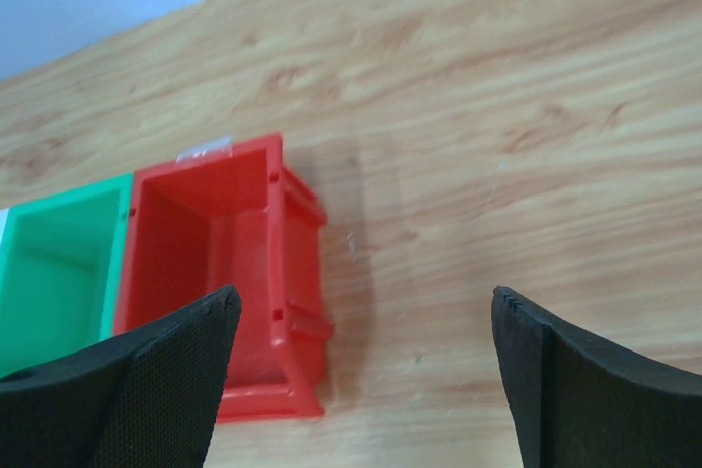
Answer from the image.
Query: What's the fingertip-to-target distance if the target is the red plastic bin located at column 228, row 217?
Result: Around 260 millimeters, I'd say.
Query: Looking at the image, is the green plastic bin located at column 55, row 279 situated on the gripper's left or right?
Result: I'm going with left.
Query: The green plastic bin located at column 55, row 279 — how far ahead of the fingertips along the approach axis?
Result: About 125 millimeters, forward only.
